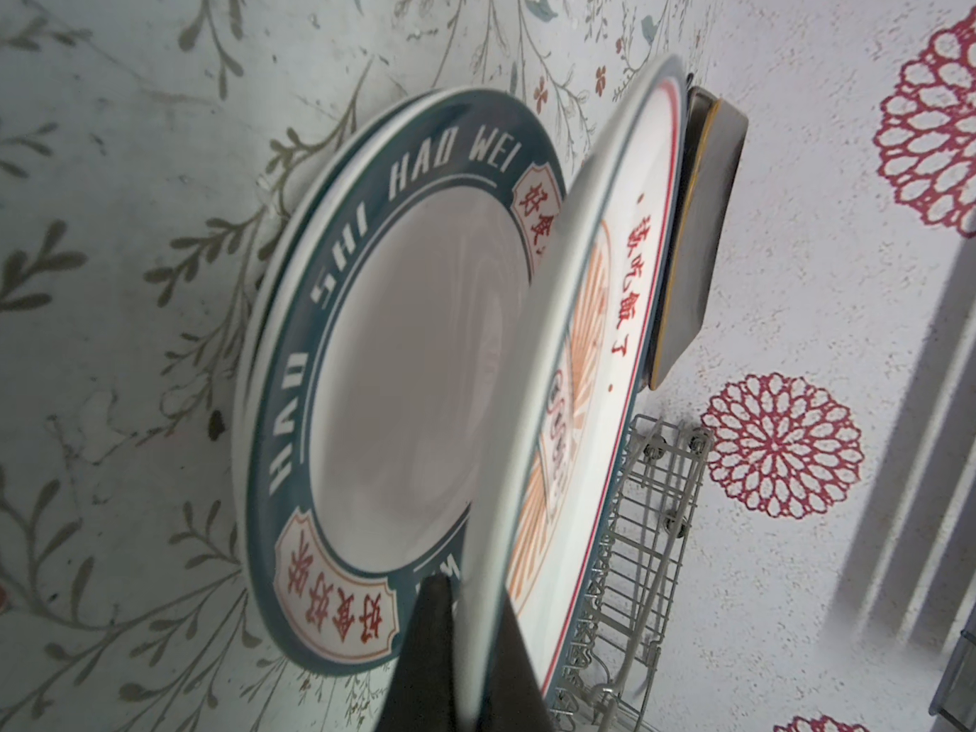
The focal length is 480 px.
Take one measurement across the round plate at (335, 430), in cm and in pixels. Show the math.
Actual size ≈ 14.6 cm
Edge pixels: (301, 663), (457, 91)
Size in pixels = √((457 − 301)² + (663 − 91)²) = 593 px
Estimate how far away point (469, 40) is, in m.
0.175
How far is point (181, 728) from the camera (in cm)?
13.7
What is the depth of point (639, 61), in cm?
33.5
